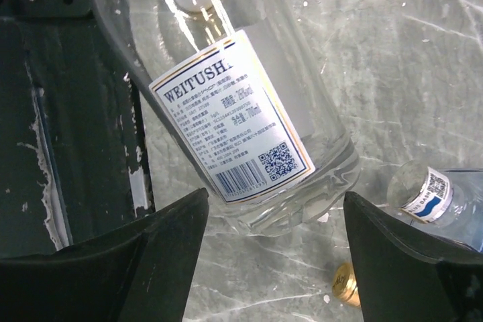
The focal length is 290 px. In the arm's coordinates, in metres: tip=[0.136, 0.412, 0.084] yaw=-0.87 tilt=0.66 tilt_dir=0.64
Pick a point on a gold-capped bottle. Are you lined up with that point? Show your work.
Gold-capped bottle: at (344, 284)
Spot straight below the gripper: (274, 196)
Error right in the picture: about 0.050 m
Error up in the picture: about -0.083 m
Picture right, in the arm's axes = (cos(yaw), sin(yaw)) = (cos(-0.87), sin(-0.87)) = (0.645, -0.764)
Picture up, in the arm's axes = (-sin(yaw), cos(yaw)) = (0.764, 0.645)
Move = error right * picture right + error up * picture up = 0.050 * (0.645, -0.764) + (-0.083) * (0.764, 0.645) = (-0.031, -0.092) m
Goal = tip + move = (0.136, 0.412) + (-0.031, -0.092) = (0.105, 0.320) m
Length of the move = sqrt((-0.031)^2 + (-0.092)^2) = 0.097 m
Lined up (within 0.02 m)? 0.097 >= 0.02, so no
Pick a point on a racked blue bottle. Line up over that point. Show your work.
Racked blue bottle: at (473, 206)
Spot straight below the gripper: (274, 196)
Error right in the picture: about 0.116 m
Error up in the picture: about -0.013 m
Picture right, in the arm's axes = (cos(yaw), sin(yaw)) = (cos(-0.87), sin(-0.87)) = (0.645, -0.764)
Picture up, in the arm's axes = (-sin(yaw), cos(yaw)) = (0.764, 0.645)
Move = error right * picture right + error up * picture up = 0.116 * (0.645, -0.764) + (-0.013) * (0.764, 0.645) = (0.065, -0.097) m
Goal = tip + move = (0.136, 0.412) + (0.065, -0.097) = (0.201, 0.315) m
Length of the move = sqrt(0.065^2 + (-0.097)^2) = 0.117 m
Lined up before moving (within 0.02 m)? 0.117 >= 0.02, so no
